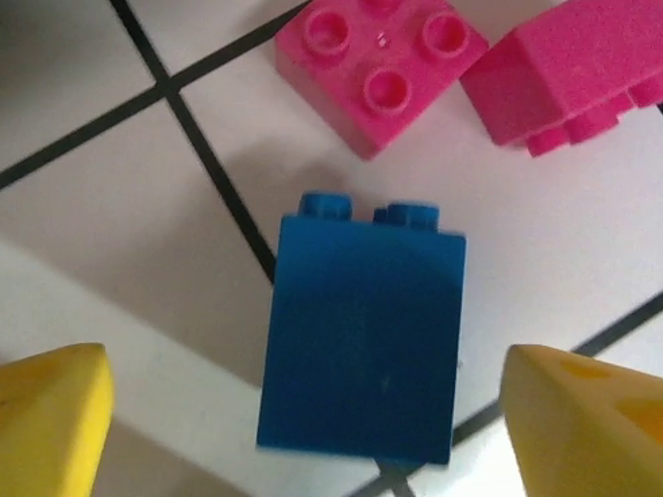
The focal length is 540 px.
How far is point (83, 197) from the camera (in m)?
0.121
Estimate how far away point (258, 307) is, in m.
0.119
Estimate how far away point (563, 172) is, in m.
0.124
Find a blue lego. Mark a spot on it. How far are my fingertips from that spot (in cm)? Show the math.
Where the fingertips would meet: pixel (305, 370), depth ≈ 9.4 cm
Blue lego: pixel (361, 342), depth ≈ 8.8 cm
Forward = object depth - fingertip depth = 8.8 - 9.4 = -0.6 cm
Right of the fingertips ≈ 0.9 cm
Down from the fingertips ≈ -0.7 cm
Distance = √(forward² + right² + down²) = √((-0.6)² + 0.9² + (-0.7)²) = 1.3 cm
